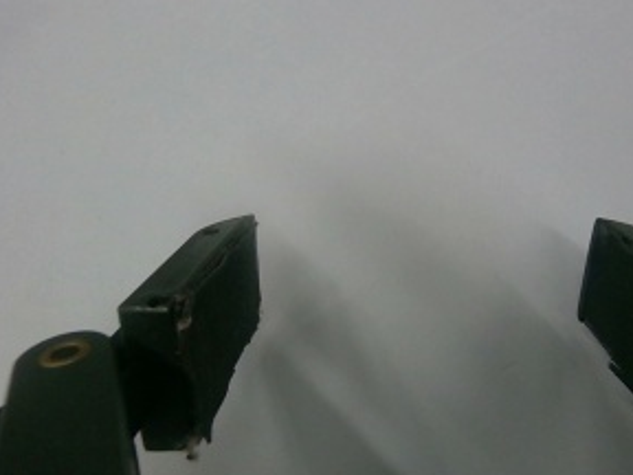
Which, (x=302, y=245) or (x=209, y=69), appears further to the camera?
(x=209, y=69)

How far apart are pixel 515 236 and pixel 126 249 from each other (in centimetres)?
10.3

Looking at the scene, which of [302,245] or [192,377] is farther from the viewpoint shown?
[302,245]

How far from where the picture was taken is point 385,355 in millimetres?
110

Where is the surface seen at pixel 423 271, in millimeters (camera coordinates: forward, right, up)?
(119, 27, -9)

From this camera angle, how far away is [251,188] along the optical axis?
139mm

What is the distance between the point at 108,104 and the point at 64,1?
6.7 centimetres

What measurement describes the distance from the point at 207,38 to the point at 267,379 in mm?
126

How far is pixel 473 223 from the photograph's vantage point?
0.410 feet

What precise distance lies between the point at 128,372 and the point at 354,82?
118 millimetres

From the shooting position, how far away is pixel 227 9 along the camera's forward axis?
0.603ft

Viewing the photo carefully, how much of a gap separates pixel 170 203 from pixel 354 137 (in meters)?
0.06

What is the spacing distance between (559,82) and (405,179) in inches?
2.62

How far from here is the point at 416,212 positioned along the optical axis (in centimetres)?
12.9

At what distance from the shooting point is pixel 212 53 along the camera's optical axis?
0.17 m

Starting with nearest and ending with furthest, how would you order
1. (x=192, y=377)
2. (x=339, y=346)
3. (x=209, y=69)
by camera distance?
(x=192, y=377), (x=339, y=346), (x=209, y=69)

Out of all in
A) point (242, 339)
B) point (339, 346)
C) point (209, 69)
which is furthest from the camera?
point (209, 69)

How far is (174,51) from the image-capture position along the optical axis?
0.569 feet

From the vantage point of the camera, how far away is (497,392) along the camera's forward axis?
0.10 metres

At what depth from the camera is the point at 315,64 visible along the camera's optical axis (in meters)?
0.16

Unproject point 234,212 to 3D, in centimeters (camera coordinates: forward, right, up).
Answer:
(13.5, -2.2, 0.7)

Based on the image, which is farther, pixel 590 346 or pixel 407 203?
pixel 407 203

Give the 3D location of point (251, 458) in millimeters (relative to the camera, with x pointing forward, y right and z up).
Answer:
(103, -13, -46)
